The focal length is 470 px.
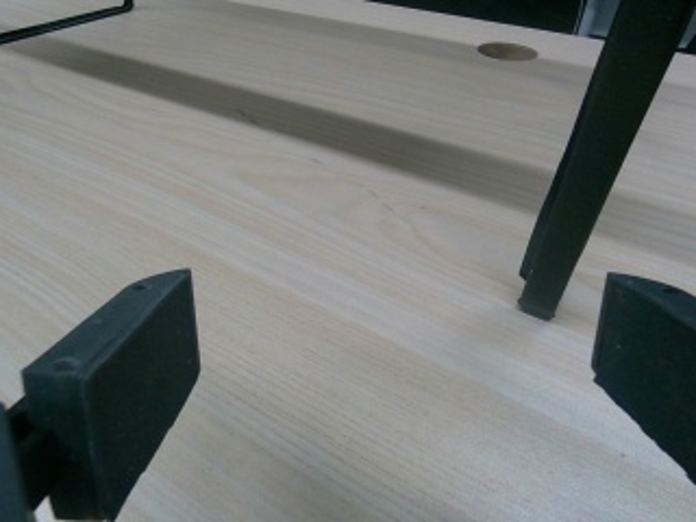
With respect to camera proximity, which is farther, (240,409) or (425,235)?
(425,235)

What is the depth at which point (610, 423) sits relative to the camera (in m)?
0.10

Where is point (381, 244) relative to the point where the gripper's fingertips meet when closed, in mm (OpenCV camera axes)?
(1, -12, 36)

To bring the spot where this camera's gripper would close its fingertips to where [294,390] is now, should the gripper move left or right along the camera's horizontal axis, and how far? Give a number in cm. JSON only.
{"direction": "left", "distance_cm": 2.2}

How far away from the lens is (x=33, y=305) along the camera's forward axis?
12.5cm

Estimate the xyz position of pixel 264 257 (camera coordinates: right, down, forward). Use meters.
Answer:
(-0.025, -0.001, 0.142)

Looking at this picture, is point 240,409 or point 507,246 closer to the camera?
point 240,409

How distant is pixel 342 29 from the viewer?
0.35 m

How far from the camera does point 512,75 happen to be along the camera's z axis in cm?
27.7

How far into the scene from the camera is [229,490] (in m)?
0.09

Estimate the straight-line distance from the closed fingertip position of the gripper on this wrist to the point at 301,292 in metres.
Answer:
0.03

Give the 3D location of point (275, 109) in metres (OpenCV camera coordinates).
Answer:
(-0.035, -0.074, 0.230)

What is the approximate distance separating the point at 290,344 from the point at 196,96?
0.576ft

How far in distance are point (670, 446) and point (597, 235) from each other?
0.10 m

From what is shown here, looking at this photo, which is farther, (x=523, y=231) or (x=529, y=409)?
(x=523, y=231)

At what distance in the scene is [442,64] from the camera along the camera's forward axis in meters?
0.29

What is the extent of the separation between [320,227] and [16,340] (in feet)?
0.29

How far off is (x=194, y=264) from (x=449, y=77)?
0.657 feet

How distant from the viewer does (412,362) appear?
0.370 feet

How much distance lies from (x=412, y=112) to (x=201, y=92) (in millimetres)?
110

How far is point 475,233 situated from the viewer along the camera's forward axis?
15.3 cm

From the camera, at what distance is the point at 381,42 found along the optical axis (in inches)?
12.90

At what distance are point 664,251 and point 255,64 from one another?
238mm

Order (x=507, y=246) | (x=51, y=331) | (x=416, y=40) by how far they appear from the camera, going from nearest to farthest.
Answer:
(x=51, y=331), (x=507, y=246), (x=416, y=40)

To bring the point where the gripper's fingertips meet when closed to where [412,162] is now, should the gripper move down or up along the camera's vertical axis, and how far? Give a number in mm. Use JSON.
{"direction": "up", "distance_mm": 46}

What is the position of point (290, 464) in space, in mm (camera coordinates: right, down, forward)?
(-11, 40, 93)

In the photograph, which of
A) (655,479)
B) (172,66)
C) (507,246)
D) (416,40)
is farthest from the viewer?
(416,40)
